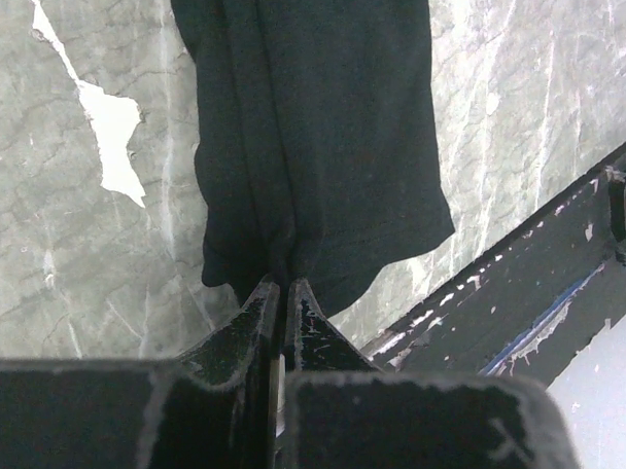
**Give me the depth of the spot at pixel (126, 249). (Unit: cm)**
14.1 cm

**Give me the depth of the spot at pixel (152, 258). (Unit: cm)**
14.6 cm

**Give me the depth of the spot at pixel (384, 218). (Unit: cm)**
18.8 cm

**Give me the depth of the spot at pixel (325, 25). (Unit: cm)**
15.6 cm

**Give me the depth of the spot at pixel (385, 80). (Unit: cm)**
17.6 cm

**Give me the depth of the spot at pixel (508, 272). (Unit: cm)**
25.4 cm

